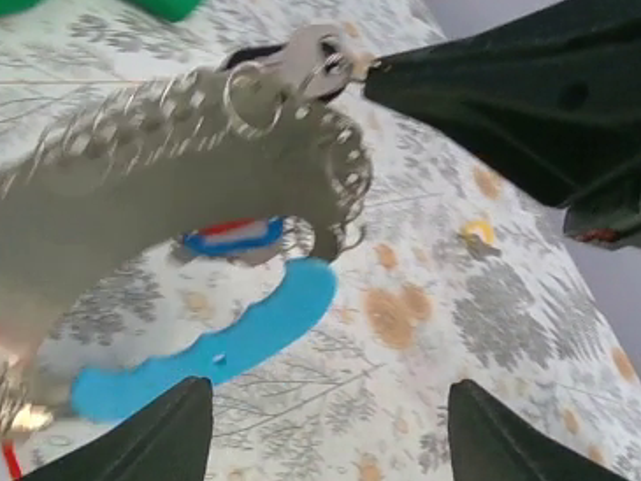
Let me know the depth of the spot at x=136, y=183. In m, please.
Approximately 0.214 metres.
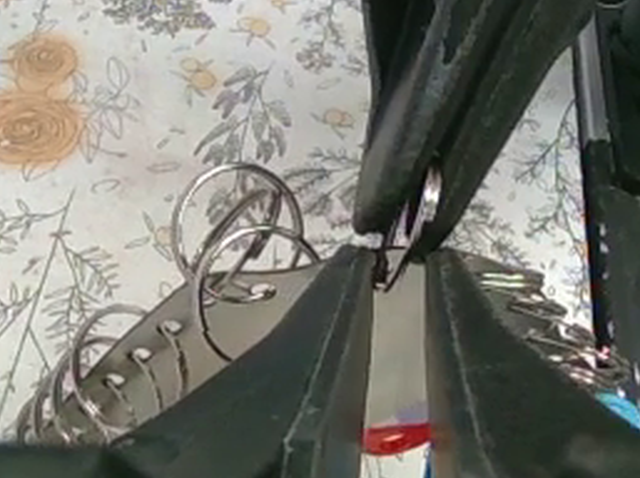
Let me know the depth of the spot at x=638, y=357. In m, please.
Approximately 0.367 metres.
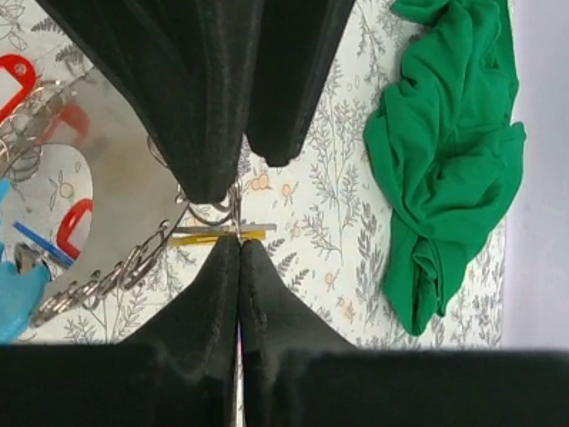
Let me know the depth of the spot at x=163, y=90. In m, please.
Approximately 0.109 metres.
